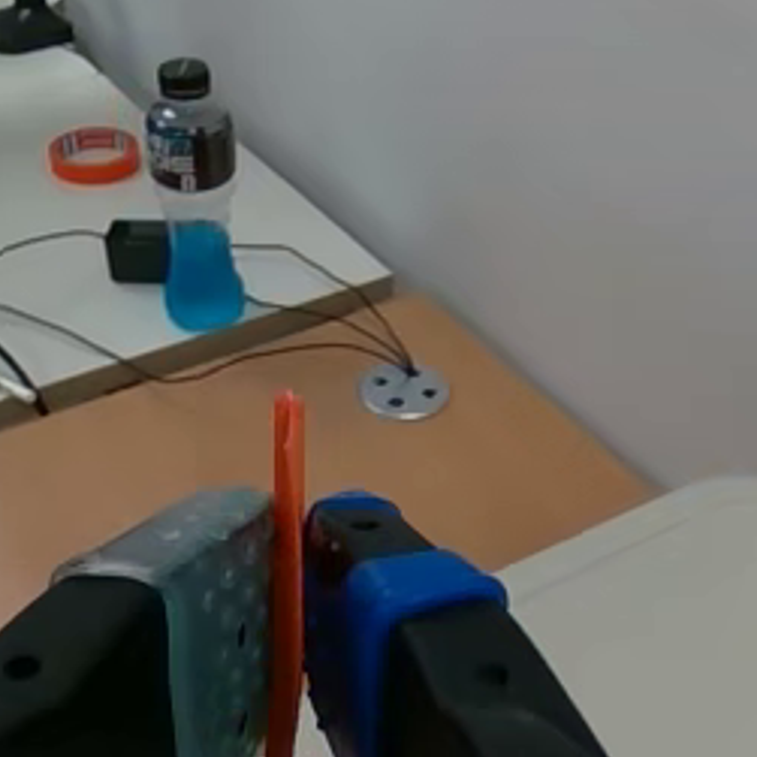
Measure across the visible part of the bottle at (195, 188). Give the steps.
Physical size ≈ 22.3 cm
Edge pixels: (182, 58), (209, 328)
Size in the image = √((209 - 182)² + (328 - 58)²) = 271 px
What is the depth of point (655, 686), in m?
0.489
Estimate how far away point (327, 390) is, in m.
0.960
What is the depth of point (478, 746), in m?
0.080
